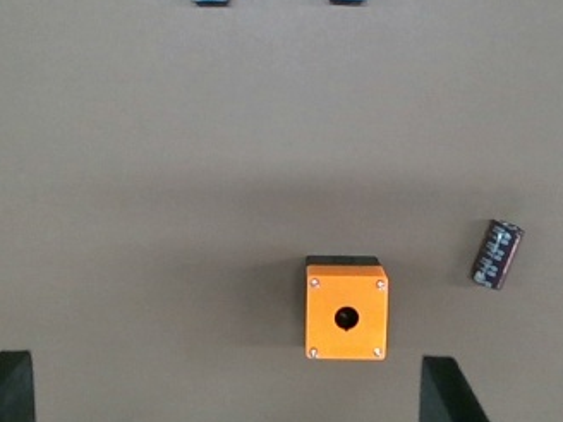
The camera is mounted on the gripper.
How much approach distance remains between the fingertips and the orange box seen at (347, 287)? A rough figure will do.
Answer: About 17 in
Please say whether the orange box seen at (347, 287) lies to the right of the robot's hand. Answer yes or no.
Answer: Yes
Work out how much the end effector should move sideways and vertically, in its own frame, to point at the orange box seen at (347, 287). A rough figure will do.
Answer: 3 in right / 5 in down
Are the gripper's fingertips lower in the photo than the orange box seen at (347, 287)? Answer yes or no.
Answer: Yes
